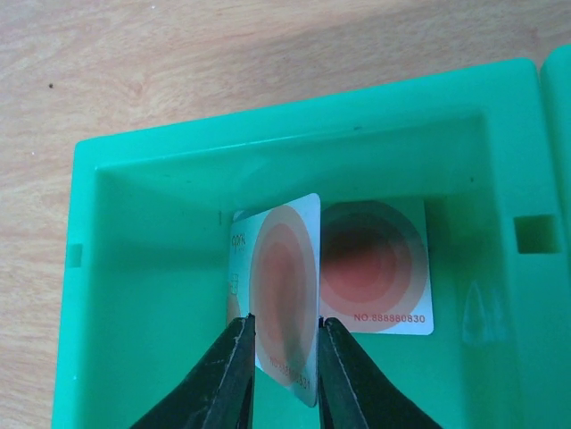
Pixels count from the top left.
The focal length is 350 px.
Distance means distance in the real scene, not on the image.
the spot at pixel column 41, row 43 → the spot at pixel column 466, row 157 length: 29.3 cm
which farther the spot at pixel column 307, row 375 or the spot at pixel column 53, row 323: the spot at pixel column 53, row 323
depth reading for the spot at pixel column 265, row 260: 12.3 cm
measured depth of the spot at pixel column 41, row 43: 25.0 cm
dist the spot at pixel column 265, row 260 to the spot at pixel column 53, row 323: 15.7 cm
